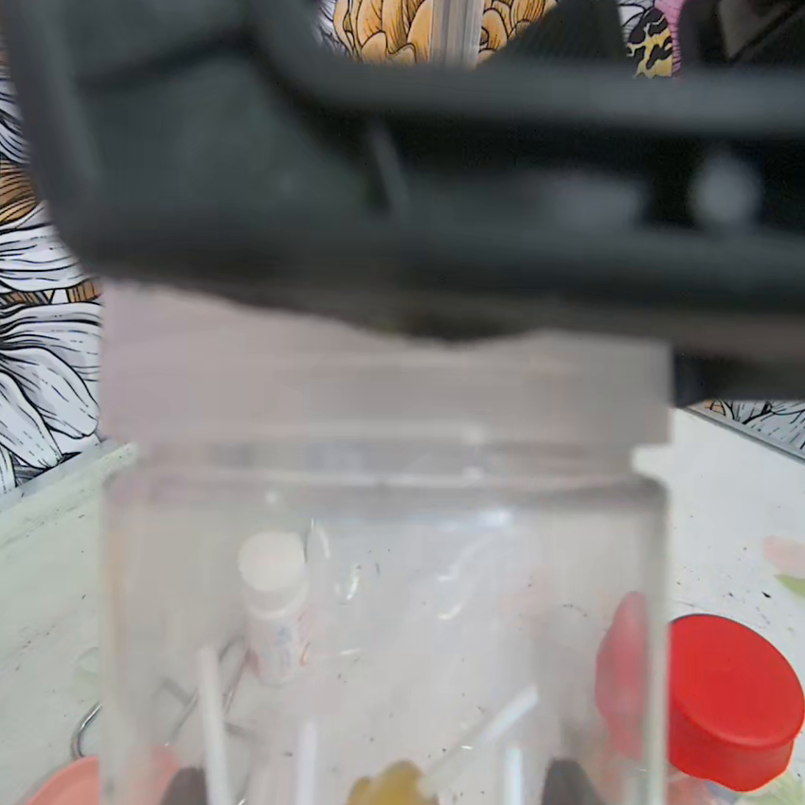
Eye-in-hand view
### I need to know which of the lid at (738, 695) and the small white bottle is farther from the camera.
Probably the lid.

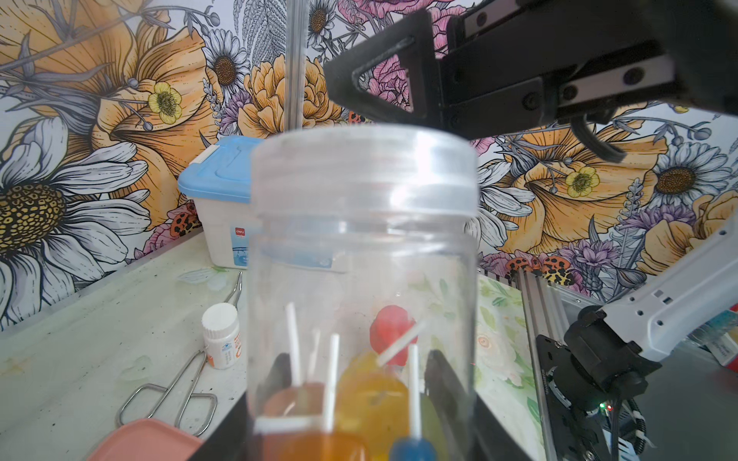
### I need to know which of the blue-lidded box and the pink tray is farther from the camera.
Probably the blue-lidded box.

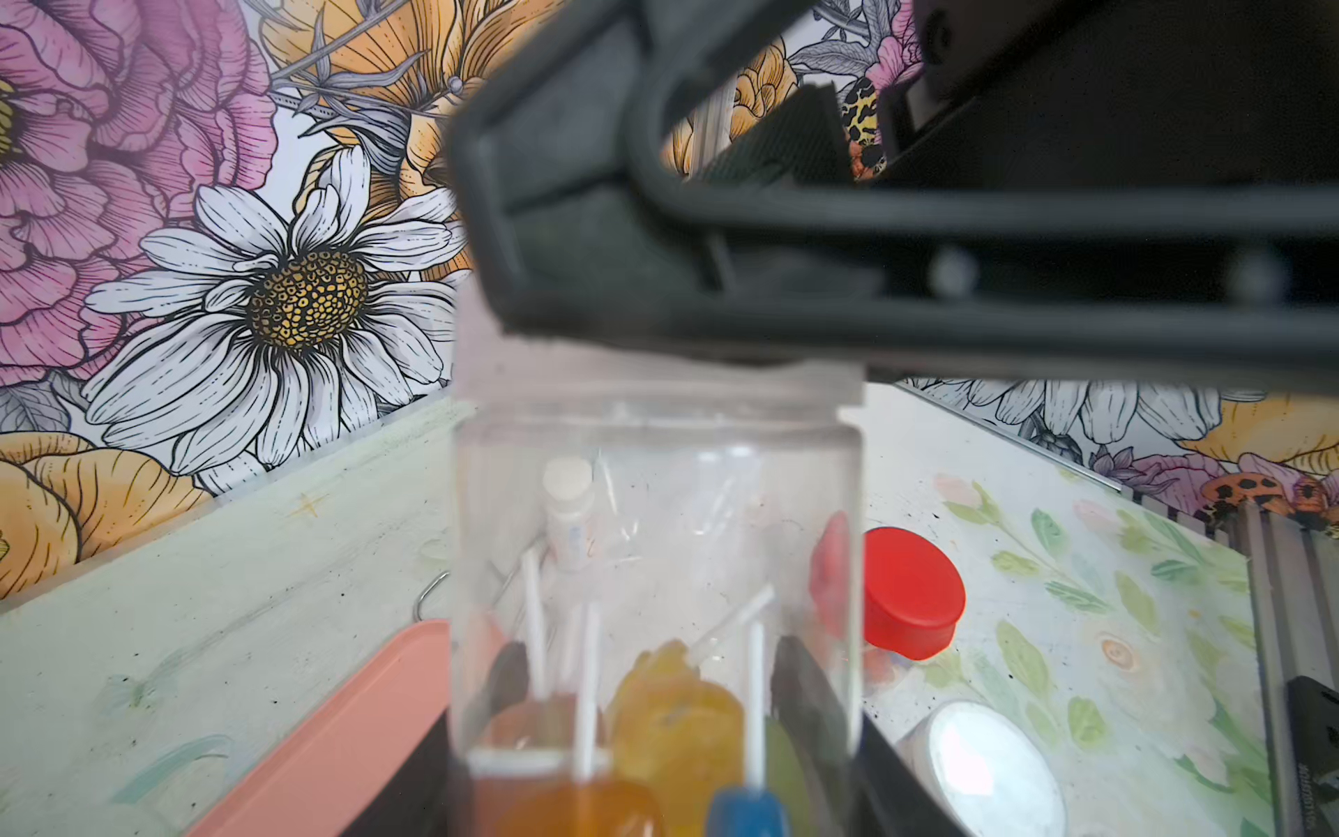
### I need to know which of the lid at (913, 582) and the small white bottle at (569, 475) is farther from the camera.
Probably the lid.

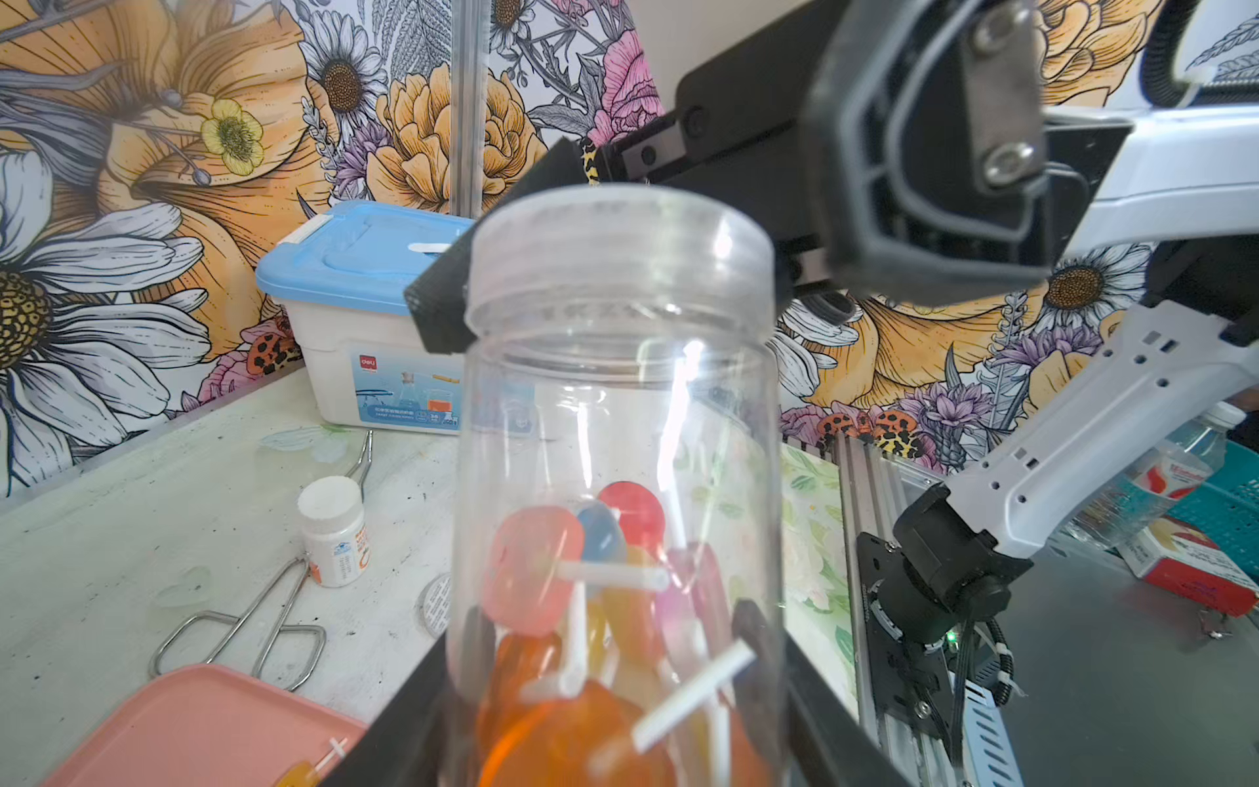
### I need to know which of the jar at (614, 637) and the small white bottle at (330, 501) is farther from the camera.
Probably the small white bottle.

